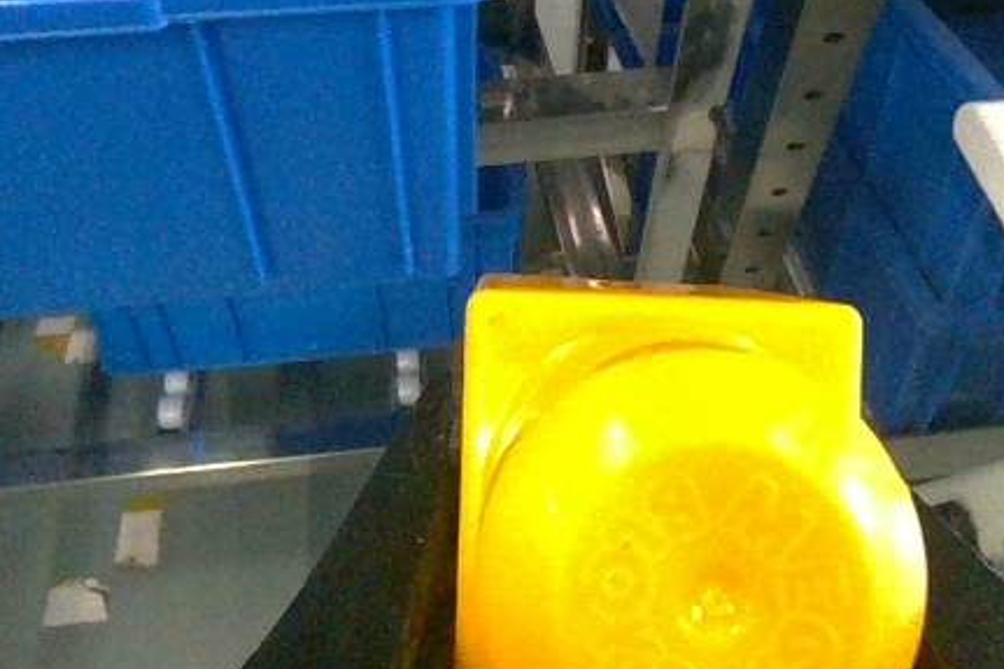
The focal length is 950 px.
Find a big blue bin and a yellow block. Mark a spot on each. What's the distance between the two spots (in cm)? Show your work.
Big blue bin: pixel (33, 106), depth ≈ 34.2 cm
Yellow block: pixel (693, 560), depth ≈ 6.4 cm
Difference across the image ≈ 19.8 cm
Depth difference = 34.2 - 6.4 = 27.8 cm
Straight-line distance = √(difference across the image² + depth difference²) = √(19.8² + 27.8²) = 34.1 cm
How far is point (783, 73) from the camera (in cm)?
60.8
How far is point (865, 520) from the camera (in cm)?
6.2
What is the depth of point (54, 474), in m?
0.854
